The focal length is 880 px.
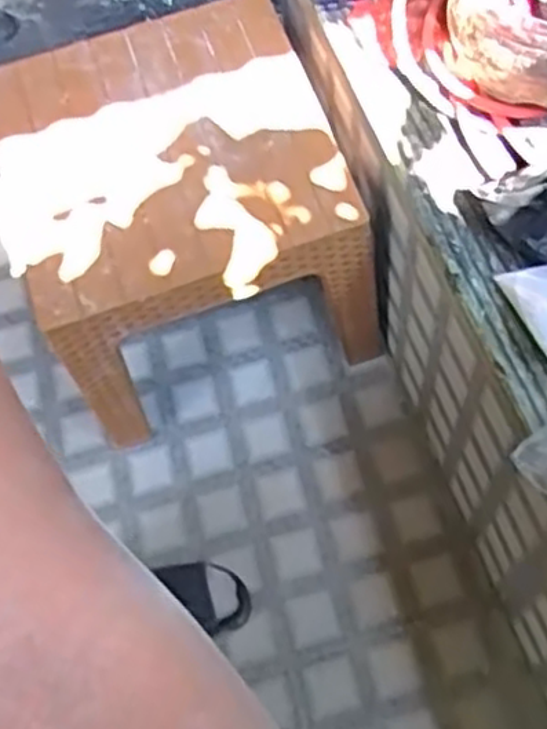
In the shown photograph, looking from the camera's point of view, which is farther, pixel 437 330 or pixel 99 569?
pixel 437 330

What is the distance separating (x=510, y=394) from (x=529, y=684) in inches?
23.48

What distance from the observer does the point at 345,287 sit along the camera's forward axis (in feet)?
4.26

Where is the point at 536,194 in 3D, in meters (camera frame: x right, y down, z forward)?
(0.291, -0.187, 0.947)

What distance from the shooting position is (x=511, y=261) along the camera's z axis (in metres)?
1.02

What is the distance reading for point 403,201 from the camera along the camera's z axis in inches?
44.18

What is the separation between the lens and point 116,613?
263mm

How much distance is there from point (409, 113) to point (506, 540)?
0.60m

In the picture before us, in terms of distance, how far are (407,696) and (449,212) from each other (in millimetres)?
772

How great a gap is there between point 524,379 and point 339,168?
0.40 metres

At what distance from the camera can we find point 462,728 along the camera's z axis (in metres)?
1.38

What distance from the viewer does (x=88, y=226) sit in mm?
1186

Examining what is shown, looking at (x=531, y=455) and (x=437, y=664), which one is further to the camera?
(x=437, y=664)

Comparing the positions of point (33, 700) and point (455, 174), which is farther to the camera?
point (455, 174)

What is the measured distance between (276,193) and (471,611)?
0.74m

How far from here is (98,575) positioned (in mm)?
264

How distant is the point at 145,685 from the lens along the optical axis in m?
0.26

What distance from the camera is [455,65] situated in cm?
107.9

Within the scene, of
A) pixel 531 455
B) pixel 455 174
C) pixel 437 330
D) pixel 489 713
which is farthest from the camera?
pixel 489 713

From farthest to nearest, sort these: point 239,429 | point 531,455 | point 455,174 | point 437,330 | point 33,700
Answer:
1. point 239,429
2. point 437,330
3. point 455,174
4. point 531,455
5. point 33,700

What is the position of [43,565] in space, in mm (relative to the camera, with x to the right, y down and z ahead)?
(-63, 55, 256)

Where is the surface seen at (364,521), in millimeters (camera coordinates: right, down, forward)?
(154, 259, 1508)

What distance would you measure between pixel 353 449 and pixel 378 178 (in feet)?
1.78
